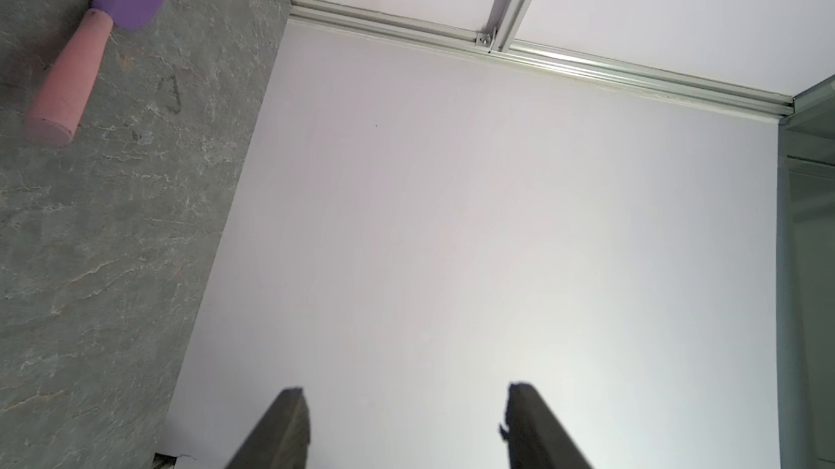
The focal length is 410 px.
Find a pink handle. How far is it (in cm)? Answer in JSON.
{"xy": [55, 111], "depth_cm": 25.5}
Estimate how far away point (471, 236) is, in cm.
70.9
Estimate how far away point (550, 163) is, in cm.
74.9
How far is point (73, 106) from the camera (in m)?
0.265
